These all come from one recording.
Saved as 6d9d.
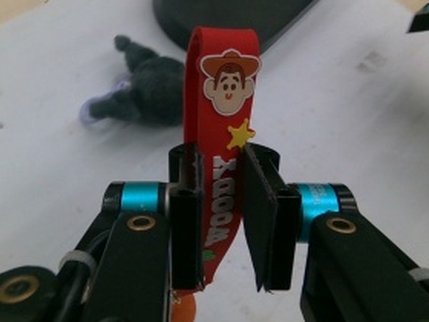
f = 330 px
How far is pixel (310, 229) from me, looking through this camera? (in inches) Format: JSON {"estimate_in": 3.0}
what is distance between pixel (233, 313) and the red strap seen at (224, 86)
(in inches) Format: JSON {"estimate_in": 9.0}
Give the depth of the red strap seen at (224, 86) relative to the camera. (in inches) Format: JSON {"estimate_in": 3.6}
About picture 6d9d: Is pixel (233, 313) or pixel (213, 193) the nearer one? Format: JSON {"estimate": "pixel (213, 193)"}
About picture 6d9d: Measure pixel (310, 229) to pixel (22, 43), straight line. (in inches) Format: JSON {"estimate_in": 13.2}
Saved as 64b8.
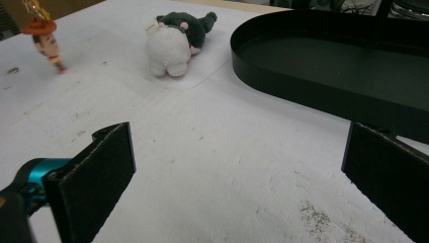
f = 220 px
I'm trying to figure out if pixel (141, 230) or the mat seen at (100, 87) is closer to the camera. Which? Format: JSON {"estimate": "pixel (141, 230)"}
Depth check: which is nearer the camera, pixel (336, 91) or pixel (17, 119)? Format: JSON {"estimate": "pixel (336, 91)"}
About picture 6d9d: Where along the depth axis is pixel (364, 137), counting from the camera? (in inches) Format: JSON {"estimate_in": 15.0}
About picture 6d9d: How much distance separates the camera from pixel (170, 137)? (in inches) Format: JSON {"estimate_in": 12.3}
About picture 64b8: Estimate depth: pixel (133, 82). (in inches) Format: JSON {"estimate_in": 11.0}
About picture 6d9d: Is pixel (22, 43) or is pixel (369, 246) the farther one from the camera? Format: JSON {"estimate": "pixel (22, 43)"}
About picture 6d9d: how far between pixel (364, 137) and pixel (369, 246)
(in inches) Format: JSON {"estimate_in": 13.5}
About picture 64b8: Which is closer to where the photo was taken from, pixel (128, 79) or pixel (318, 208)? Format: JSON {"estimate": "pixel (318, 208)"}
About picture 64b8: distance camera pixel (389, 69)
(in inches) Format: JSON {"estimate_in": 9.3}
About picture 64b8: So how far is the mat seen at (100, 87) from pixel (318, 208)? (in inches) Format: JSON {"estimate_in": 10.8}
